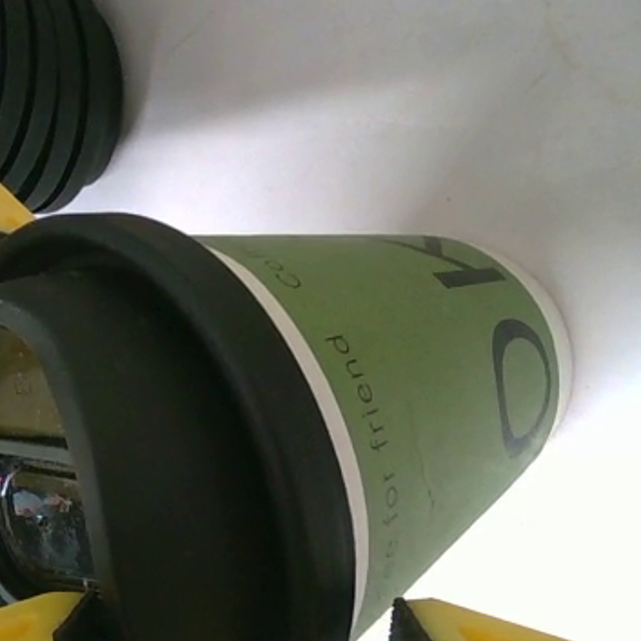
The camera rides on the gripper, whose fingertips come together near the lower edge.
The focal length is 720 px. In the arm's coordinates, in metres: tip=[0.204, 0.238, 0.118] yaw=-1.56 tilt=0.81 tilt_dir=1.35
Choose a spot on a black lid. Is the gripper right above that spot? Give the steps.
Black lid: at (186, 483)
Going straight down, the gripper lands at: (246, 629)
Gap right in the image ≈ -0.001 m
Gap up in the image ≈ 0.024 m
Image right, in the arm's axes = (cos(yaw), sin(yaw)) = (cos(-1.56), sin(-1.56)) = (0.011, -1.000)
Image up, in the arm's axes = (-sin(yaw), cos(yaw)) = (1.000, 0.011)
Move = gap right * image right + gap up * image up = -0.001 * (0.011, -1.000) + 0.024 * (1.000, 0.011) = (0.024, 0.001) m
New position = tip + move = (0.204, 0.238) + (0.024, 0.001) = (0.228, 0.239) m
Length of the move = sqrt(0.024^2 + 0.001^2) = 0.024 m
Lined up (within 0.02 m)? 0.024 >= 0.02, so no
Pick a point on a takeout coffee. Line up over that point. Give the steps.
Takeout coffee: at (422, 393)
Going straight down, the gripper lands at: (246, 629)
Gap right in the image ≈ 0.003 m
Gap up in the image ≈ 0.026 m
Image right, in the arm's axes = (cos(yaw), sin(yaw)) = (cos(-1.56), sin(-1.56)) = (0.011, -1.000)
Image up, in the arm's axes = (-sin(yaw), cos(yaw)) = (1.000, 0.011)
Move = gap right * image right + gap up * image up = 0.003 * (0.011, -1.000) + 0.026 * (1.000, 0.011) = (0.026, -0.003) m
New position = tip + move = (0.204, 0.238) + (0.026, -0.003) = (0.230, 0.235) m
Length of the move = sqrt(0.026^2 + (-0.003)^2) = 0.026 m
Lined up before moving (within 0.02 m)? 0.026 >= 0.02, so no
